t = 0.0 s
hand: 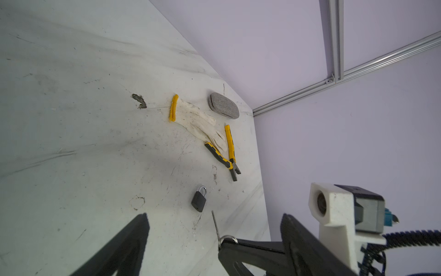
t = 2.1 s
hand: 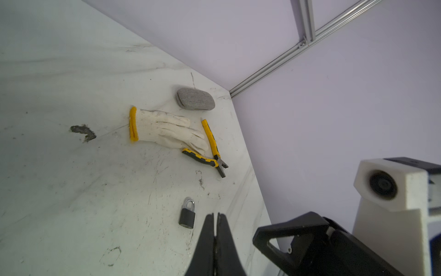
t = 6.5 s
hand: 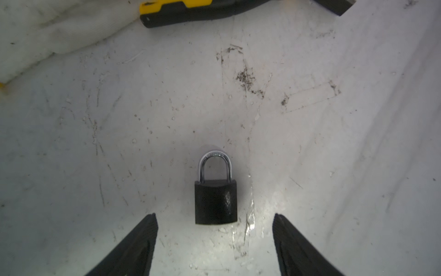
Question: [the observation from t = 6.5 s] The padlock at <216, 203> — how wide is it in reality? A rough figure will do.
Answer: Somewhere near 3 centimetres.

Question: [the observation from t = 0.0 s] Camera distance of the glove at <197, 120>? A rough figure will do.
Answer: I'd estimate 40 centimetres.

